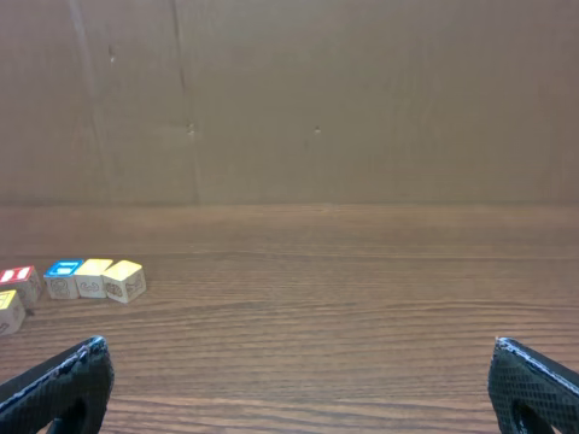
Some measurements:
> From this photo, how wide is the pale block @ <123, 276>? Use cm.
3.9
